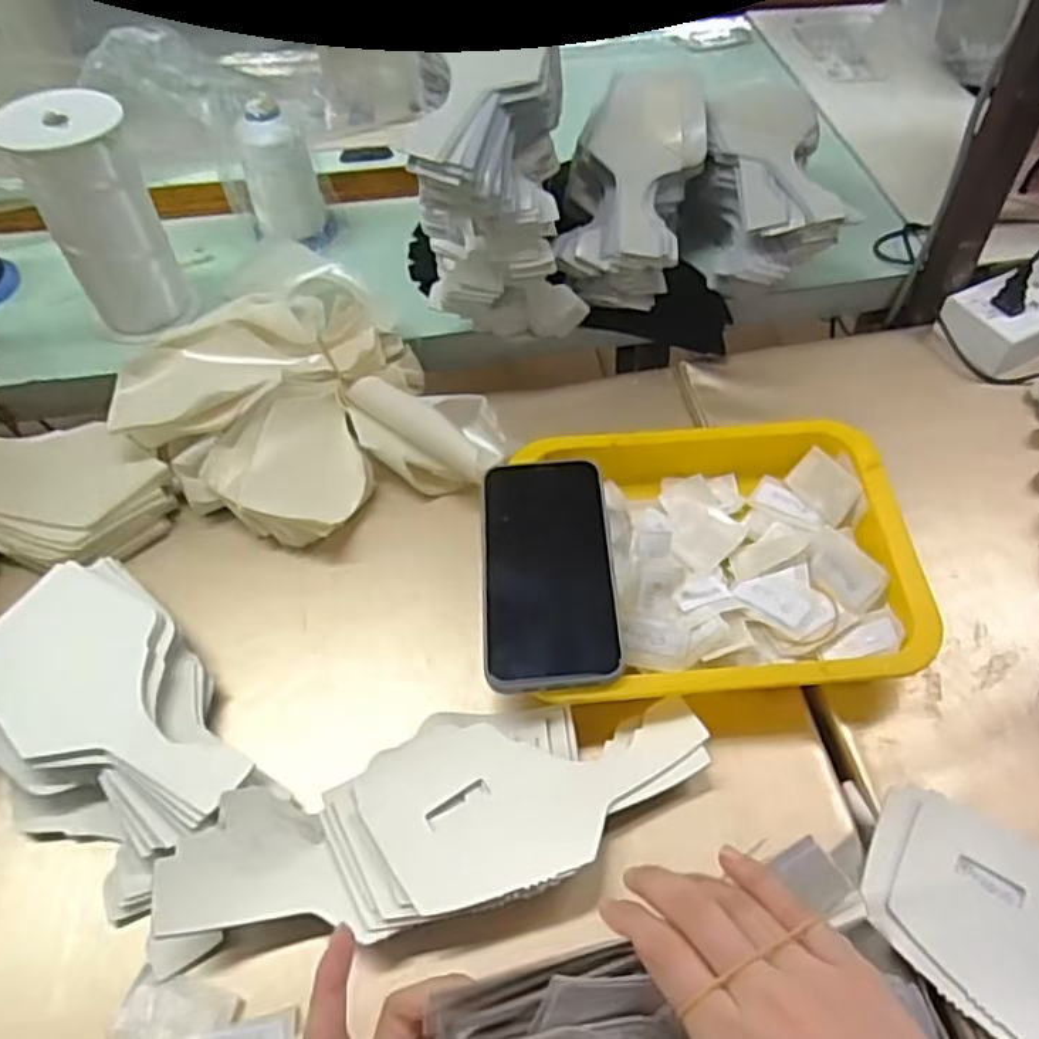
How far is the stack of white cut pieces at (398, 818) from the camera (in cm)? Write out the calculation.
Opposite edges: (152, 918), (710, 732)
Actual size across the line of sight: about 31.8 cm
Size in the image = sqrt((710 - 152)^2 + (918 - 732)^2) = 588 px
Focal length: about 820 px
Distance = focal length * actual size / size in the image = 820 * 31.8 / 588 = 44.3 cm
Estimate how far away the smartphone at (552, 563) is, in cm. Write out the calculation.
Opposite edges: (540, 462), (555, 689)
Actual size across the line of sight: about 14.0 cm
Size in the image = sqrt((555 - 540)^2 + (689 - 462)^2) = 227 px
Distance = focal length * actual size / size in the image = 820 * 14.0 / 227 = 50.6 cm
